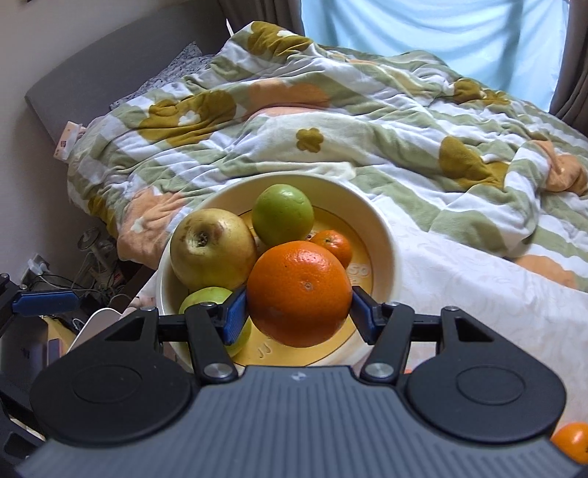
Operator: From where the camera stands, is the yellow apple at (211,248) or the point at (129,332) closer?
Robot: The point at (129,332)
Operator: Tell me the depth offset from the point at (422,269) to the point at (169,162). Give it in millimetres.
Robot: 459 mm
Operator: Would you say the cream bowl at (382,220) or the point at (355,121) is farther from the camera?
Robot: The point at (355,121)
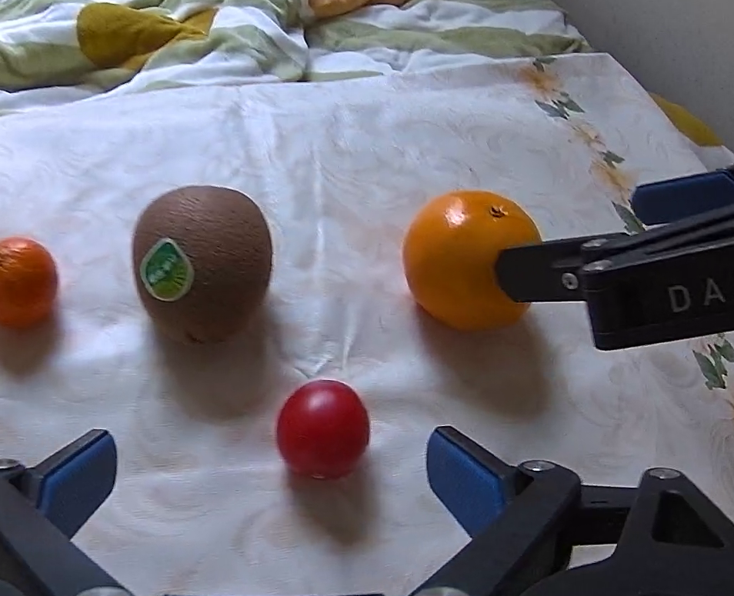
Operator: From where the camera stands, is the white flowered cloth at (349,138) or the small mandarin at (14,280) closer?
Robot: The small mandarin
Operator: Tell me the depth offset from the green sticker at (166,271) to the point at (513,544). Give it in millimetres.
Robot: -104 mm
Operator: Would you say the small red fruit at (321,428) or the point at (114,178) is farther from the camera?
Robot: The point at (114,178)
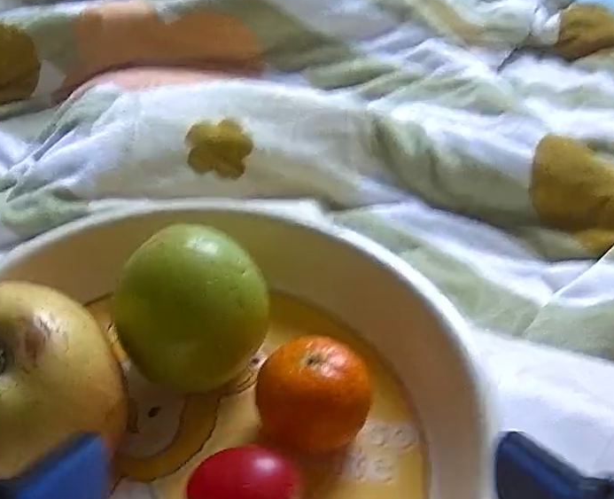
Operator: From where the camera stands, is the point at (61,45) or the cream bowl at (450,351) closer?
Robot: The cream bowl at (450,351)
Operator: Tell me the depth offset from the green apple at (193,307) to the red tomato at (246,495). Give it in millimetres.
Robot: -27 mm
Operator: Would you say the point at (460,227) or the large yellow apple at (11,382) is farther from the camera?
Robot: The point at (460,227)
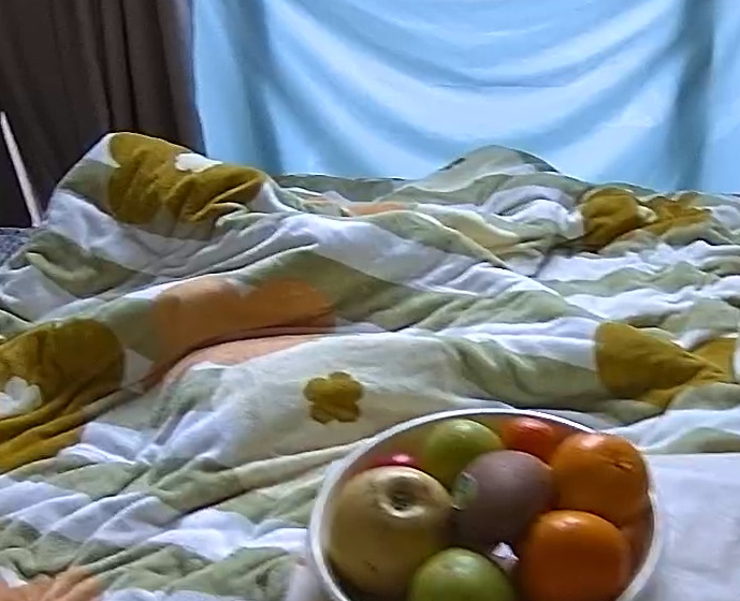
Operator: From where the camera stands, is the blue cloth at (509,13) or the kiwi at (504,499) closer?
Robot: The kiwi
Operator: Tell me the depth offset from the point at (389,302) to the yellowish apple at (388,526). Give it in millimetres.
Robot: -658 mm
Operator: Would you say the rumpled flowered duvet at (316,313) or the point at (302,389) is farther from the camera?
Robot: The rumpled flowered duvet at (316,313)
